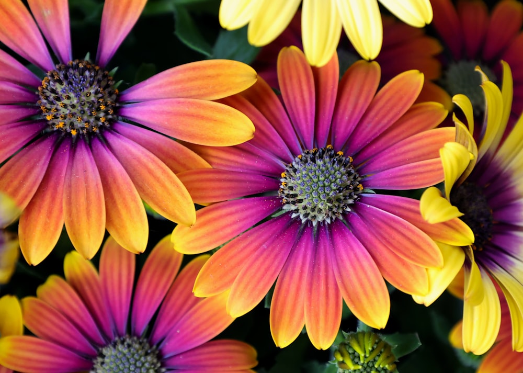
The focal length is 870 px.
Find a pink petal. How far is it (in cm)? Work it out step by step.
Position in the image: (45, 210)
Endpoints: (30, 263), (66, 138)
Apparent size = √((66 - 30)² + (263 - 138)²) = 130 px
Actual size ≈ 2.5 cm
Depth = focal length · actual size / apparent size = 870 · 2.5 / 130 = 16.7 cm
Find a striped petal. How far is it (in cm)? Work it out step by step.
Position in the image: (195, 81)
Endpoints: (122, 92), (256, 72)
Apparent size = √((256 - 122)² + (92 - 72)²) = 135 px
Actual size ≈ 2.7 cm
Depth = focal length · actual size / apparent size = 870 · 2.7 / 135 = 17.4 cm
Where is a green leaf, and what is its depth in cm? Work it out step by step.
Position in the image: (190, 32)
Endpoints: (174, 7), (207, 56)
Apparent size = √((207 - 174)² + (56 - 7)²) = 59 px
Actual size ≈ 1.3 cm
Depth = focal length · actual size / apparent size = 870 · 1.3 / 59 = 19.2 cm
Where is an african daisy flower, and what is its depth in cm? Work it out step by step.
Position in the image: (318, 199)
Endpoints: (241, 314), (408, 71)
Apparent size = √((408 - 241)² + (314 - 71)²) = 295 px
Actual size ≈ 6.1 cm
Depth = focal length · actual size / apparent size = 870 · 6.1 / 295 = 18.0 cm
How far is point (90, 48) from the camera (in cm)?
20.6
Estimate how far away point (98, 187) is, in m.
0.170
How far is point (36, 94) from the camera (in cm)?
18.2
